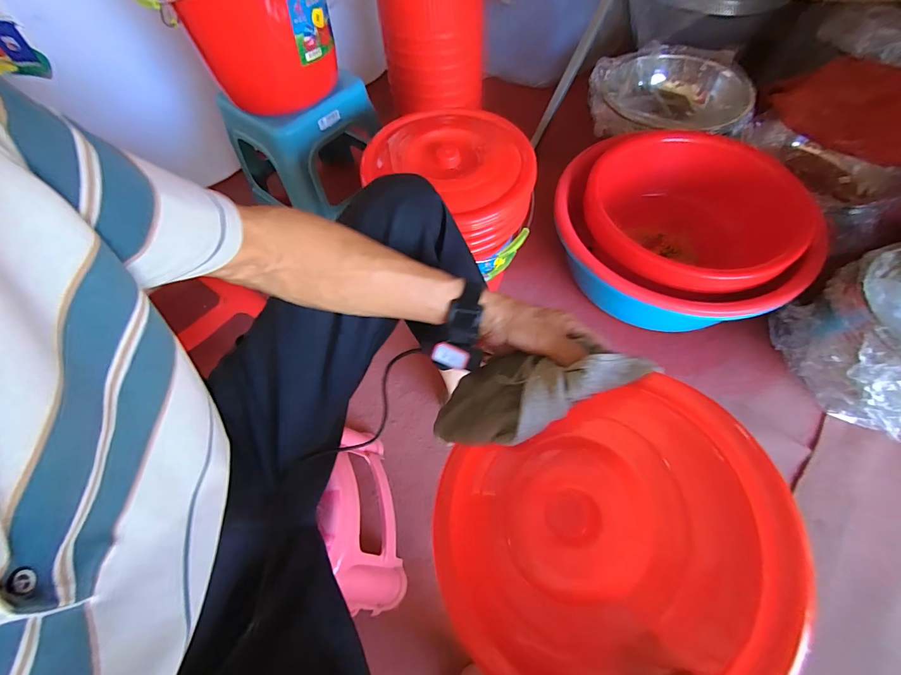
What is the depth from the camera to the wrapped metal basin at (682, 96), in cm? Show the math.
Edge pixels: (588, 91), (755, 90)
Real size across the view ≈ 47.5 cm
Apparent size = √((755 − 588)² + (91 − 90)²) = 167 px
Focal length ≈ 390 px
Depth = focal length × real size ÷ apparent size = 390 × 47.5 ÷ 167 = 110.9 cm
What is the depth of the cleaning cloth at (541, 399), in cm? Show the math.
Edge pixels: (433, 432), (657, 368)
Real size across the view ≈ 25.3 cm
Apparent size = √((657 − 433)² + (432 − 368)²) = 233 px
Depth = focal length × real size ÷ apparent size = 390 × 25.3 ÷ 233 = 42.3 cm
